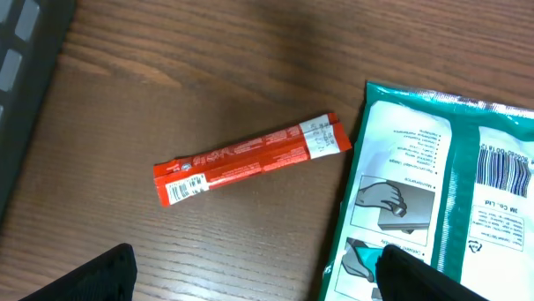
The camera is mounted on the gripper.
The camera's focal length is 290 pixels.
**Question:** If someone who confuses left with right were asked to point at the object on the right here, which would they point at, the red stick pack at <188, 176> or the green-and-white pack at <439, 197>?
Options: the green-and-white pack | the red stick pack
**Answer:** the red stick pack

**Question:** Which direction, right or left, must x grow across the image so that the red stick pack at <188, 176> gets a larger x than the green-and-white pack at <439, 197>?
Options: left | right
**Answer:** left

